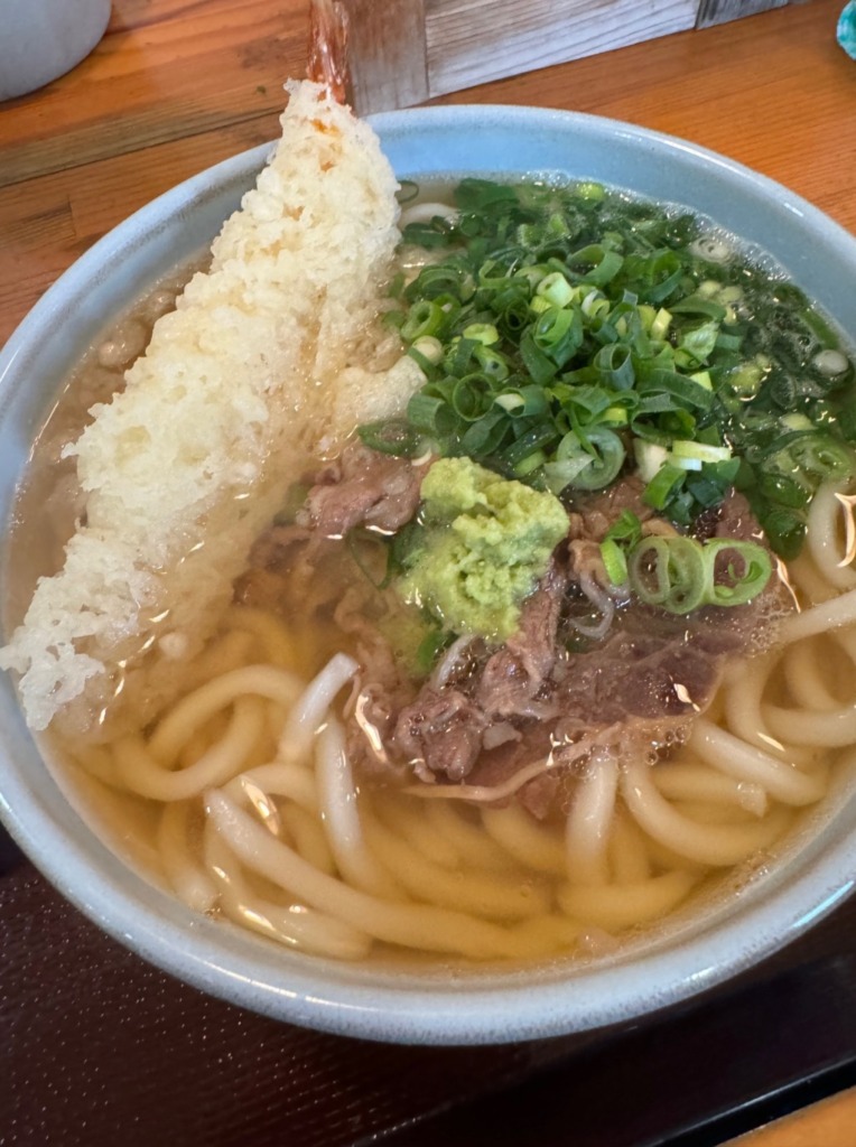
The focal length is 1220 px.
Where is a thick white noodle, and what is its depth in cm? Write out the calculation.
Location: (357, 902)
Opposite edges: (205, 810), (533, 954)
Apparent size = sqrt((533 - 205)^2 + (954 - 810)^2) = 358 px
Physical size: about 7.4 cm
Depth = focal length * physical size / apparent size = 1220 * 7.4 / 358 = 25.2 cm
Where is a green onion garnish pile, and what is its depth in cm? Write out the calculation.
Location: (619, 354)
Opposite edges: (398, 286), (853, 437)
Apparent size = sqrt((853 - 398)^2 + (437 - 286)^2) = 479 px
Physical size: about 11.7 cm
Depth = focal length * physical size / apparent size = 1220 * 11.7 / 479 = 29.8 cm
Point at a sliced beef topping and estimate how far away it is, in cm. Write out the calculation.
Location: (521, 677)
Opposite edges: (241, 585), (714, 686)
Apparent size = sqrt((714 - 241)^2 + (686 - 585)^2) = 484 px
Physical size: about 10.9 cm
Depth = focal length * physical size / apparent size = 1220 * 10.9 / 484 = 27.5 cm
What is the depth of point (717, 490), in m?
0.283
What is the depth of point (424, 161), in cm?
34.4
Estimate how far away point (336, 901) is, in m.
0.252
